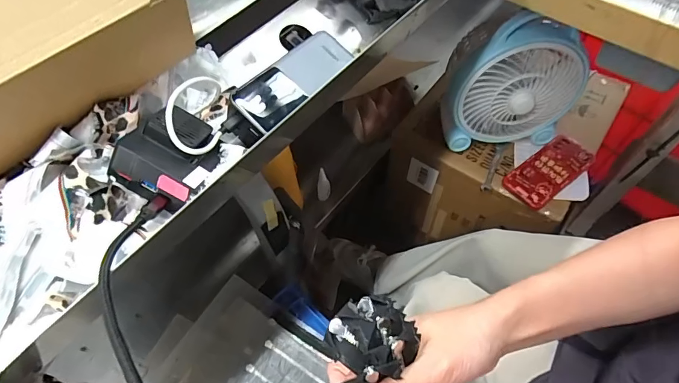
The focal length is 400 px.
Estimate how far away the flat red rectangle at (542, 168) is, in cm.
69.6
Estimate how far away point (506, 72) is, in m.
0.594
